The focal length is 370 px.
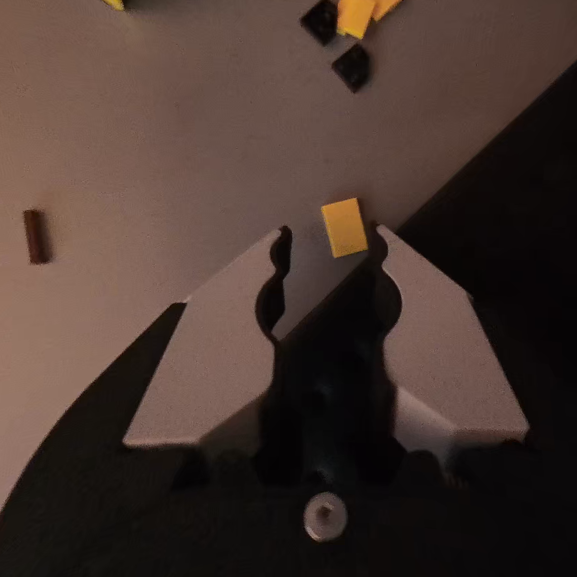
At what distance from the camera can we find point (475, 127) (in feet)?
0.510

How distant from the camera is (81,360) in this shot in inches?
6.99

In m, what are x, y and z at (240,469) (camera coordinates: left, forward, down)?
(0.007, 0.062, 0.028)

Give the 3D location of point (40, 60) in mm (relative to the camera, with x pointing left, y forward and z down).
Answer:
(107, 170, -102)

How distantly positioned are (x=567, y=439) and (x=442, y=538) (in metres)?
0.031

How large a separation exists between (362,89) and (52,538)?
0.175m

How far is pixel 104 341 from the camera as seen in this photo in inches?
6.94

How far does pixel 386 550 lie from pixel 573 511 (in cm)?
3.0

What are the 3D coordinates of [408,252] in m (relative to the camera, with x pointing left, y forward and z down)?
(-0.038, 0.109, -0.012)

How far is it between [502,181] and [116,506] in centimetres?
16.0

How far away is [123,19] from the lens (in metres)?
0.166

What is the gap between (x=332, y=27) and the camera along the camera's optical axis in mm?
154

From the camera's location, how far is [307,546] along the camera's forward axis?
0.049 metres

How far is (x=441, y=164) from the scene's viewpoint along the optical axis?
0.158 m

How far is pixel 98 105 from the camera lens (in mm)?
169

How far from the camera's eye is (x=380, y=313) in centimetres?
11.1

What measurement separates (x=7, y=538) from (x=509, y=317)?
155mm
